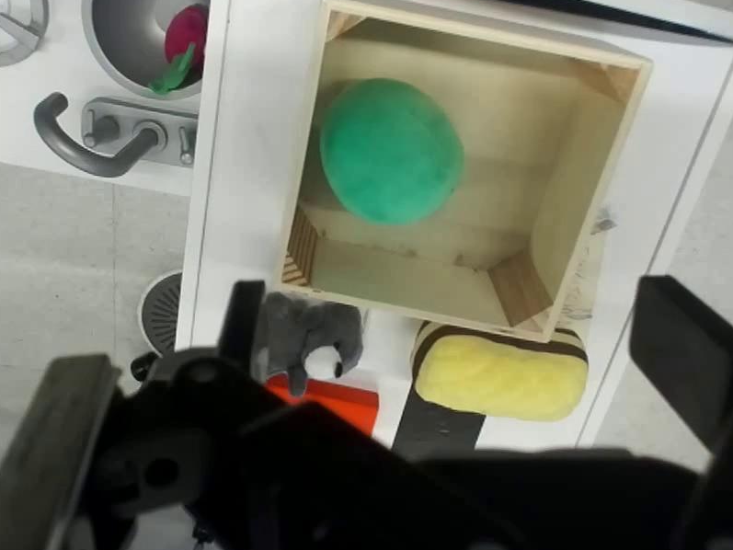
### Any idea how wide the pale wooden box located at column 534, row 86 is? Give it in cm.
14.5 centimeters.

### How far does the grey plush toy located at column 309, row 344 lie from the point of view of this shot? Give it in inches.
14.3 inches.

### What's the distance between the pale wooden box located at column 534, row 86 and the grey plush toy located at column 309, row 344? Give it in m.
0.175 meters.

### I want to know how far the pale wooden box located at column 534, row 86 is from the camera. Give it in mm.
324 millimeters.

